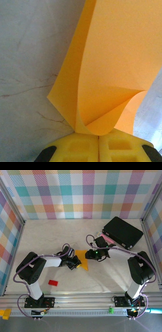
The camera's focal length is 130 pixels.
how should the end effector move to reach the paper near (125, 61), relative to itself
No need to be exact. right: 17 mm, up: 48 mm, forward: 9 mm
